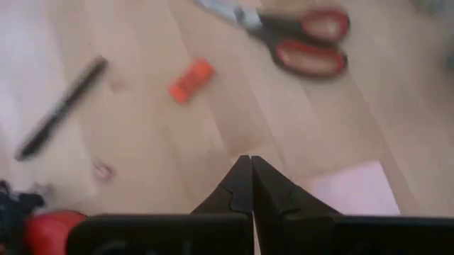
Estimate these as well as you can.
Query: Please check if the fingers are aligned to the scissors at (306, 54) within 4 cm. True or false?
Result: false
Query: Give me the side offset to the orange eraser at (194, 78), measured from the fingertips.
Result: left 4.3 cm
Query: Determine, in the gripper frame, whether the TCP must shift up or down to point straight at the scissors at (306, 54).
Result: up
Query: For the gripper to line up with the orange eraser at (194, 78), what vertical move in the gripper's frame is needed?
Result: up 2.0 cm
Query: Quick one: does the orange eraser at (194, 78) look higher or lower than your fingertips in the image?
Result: higher
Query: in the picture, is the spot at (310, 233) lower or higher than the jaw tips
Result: lower
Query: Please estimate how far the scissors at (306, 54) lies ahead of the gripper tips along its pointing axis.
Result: 14.1 cm
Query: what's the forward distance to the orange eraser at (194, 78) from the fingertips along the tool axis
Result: 14.1 cm
